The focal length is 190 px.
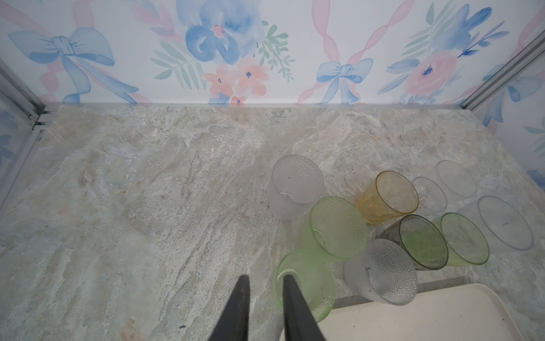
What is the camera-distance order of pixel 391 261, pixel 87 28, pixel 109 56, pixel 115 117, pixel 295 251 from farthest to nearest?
pixel 115 117 → pixel 109 56 → pixel 87 28 → pixel 391 261 → pixel 295 251

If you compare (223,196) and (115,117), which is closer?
(223,196)

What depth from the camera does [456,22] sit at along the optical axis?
0.43 m

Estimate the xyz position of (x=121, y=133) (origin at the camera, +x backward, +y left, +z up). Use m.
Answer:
(-0.384, 0.296, 0.078)

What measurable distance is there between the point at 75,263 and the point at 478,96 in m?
1.08

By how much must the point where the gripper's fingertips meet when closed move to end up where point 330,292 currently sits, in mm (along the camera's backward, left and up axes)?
(-132, -74, -80)

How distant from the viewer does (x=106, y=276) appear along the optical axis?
26.7 centimetres

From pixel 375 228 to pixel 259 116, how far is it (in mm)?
337

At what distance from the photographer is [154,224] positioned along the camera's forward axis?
1.019ft

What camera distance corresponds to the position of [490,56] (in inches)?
20.67

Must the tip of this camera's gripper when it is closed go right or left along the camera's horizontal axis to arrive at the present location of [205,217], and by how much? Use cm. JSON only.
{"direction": "left", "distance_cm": 10.6}

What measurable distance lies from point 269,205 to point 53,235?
12.88 inches

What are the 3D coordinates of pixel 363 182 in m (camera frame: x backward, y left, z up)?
(-0.414, -0.206, -0.017)

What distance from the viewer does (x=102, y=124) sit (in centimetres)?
38.7

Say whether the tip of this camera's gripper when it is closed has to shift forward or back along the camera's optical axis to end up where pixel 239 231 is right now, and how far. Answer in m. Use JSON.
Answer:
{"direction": "forward", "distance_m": 0.230}

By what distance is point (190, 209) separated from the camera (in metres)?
0.33

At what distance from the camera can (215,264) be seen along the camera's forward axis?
0.967ft

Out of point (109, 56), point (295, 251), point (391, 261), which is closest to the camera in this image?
point (295, 251)

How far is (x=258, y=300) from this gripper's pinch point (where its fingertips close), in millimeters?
221

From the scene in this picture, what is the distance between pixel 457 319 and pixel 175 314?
0.43 m

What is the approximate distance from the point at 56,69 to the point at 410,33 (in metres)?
0.74

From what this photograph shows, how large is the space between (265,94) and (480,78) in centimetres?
66.4

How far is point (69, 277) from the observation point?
261 mm

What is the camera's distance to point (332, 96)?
21.18 inches

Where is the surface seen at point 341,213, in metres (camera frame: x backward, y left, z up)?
(-0.260, -0.099, -0.050)

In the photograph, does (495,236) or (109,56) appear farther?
(109,56)
